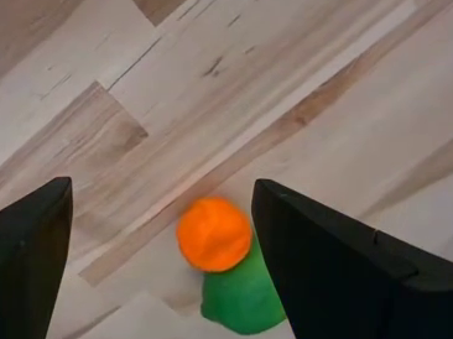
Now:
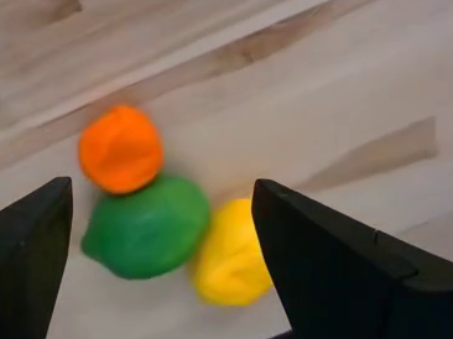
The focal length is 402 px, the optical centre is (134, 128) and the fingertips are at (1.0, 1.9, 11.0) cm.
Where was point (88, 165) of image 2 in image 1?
[189, 252]
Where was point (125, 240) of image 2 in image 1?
[241, 308]
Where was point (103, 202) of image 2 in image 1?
[211, 279]
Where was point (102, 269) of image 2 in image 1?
[224, 329]
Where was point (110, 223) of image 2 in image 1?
[223, 296]
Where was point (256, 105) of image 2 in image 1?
[320, 154]
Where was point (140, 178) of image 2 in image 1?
[239, 253]
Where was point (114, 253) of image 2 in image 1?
[232, 318]
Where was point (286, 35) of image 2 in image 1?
[332, 92]
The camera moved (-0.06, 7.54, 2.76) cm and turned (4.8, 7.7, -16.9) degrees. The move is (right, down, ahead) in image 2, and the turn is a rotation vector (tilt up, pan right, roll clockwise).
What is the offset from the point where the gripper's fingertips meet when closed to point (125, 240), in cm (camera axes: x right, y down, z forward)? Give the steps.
Match in image 1: (241, 308)
Lens distortion: small
Without the rotation = (241, 308) rotated by (-4.8, -7.7, 16.9) degrees = (126, 362)
Disparity in y = 362 − 240 = 122 px
Pixels from centre = 362 − 128 = 234 px
Depth = (focal length × move down − pixels from centre × move ahead) ÷ disparity = (402 × 7.54 − 234 × 2.76) ÷ 122 = (3031.08 − 645.84) ÷ 122 = 2385.24 ÷ 122 = 19.6 cm
Right of the camera = (x − centre x) × depth ÷ focal length = (125 − 134) × 19.6 ÷ 402 = -0.4 cm
Down from the camera = (y − centre y) × depth ÷ focal length = (240 − 128) × 19.6 ÷ 402 = 5.5 cm
From the fingertips = (right, down, depth) − fingertips = (-0.4, 5.5, 19.6) − (1.0, 1.9, 11.0) = (-1.4, 3.6, 8.6) cm
Between the fingers? no
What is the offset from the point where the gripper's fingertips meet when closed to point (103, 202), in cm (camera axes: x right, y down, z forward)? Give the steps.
Match in image 1: (211, 279)
Lens distortion: small
Without the rotation = (211, 279) rotated by (-4.8, -7.7, 16.9) degrees = (105, 325)
Disparity in y = 325 − 202 = 123 px
Pixels from centre = 325 − 128 = 197 px
Depth = (focal length × move down − pixels from centre × move ahead) ÷ disparity = (402 × 7.54 − 197 × 2.76) ÷ 123 = (3031.08 − 543.72) ÷ 123 = 2487.36 ÷ 123 = 20.2 cm
Right of the camera = (x − centre x) × depth ÷ focal length = (103 − 134) × 20.2 ÷ 402 = -1.6 cm
Down from the camera = (y − centre y) × depth ÷ focal length = (202 − 128) × 20.2 ÷ 402 = 3.7 cm
From the fingertips = (right, down, depth) − fingertips = (-1.6, 3.7, 20.2) − (1.0, 1.9, 11.0) = (-2.6, 1.8, 9.2) cm
Between the fingers? no
